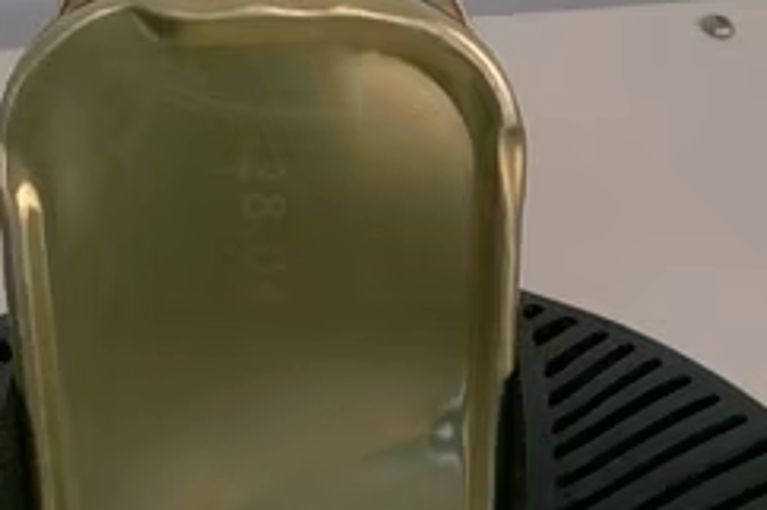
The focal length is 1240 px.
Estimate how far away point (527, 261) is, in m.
0.42
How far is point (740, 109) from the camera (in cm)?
49.1
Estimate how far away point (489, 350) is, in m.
0.12
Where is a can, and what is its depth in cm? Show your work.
Position in the image: (258, 137)
Edge pixels: (17, 375), (508, 375)
Apparent size = 508 - 17 = 491 px
True size ≈ 4.5 cm
Depth = focal length * true size / apparent size = 1240 * 4.5 / 491 = 11.4 cm
